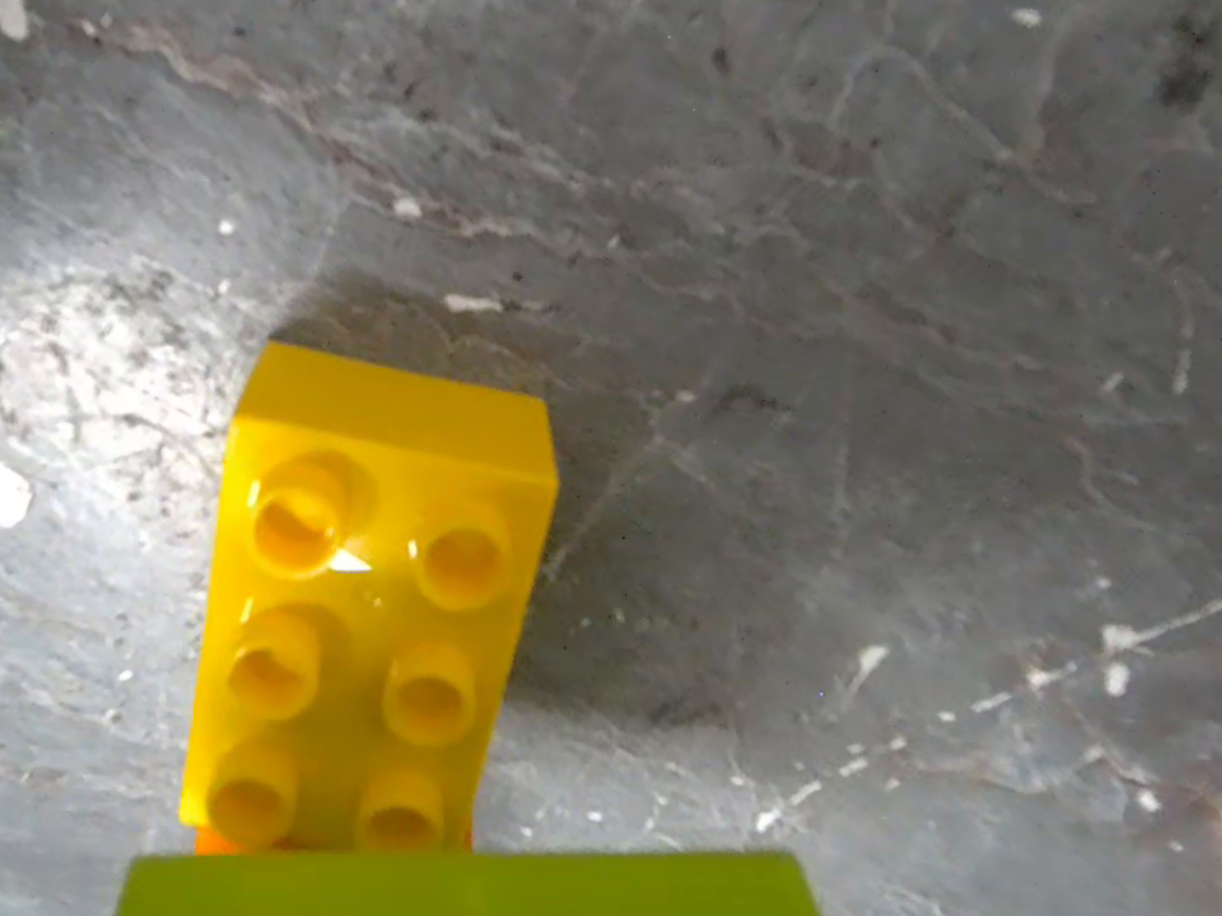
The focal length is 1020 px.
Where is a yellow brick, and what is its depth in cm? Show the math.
Location: (389, 479)
Edge pixels: (210, 586), (514, 650)
Size in the image = sqrt((514 - 210)**2 + (650 - 586)**2) = 311 px
Real size ~ 3.2 cm
Distance from the camera = focal length * real size / size in the image = 1020 * 3.2 / 311 = 10.5 cm
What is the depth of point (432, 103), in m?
0.102
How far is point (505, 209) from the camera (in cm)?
10.6
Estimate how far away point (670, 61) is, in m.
0.101
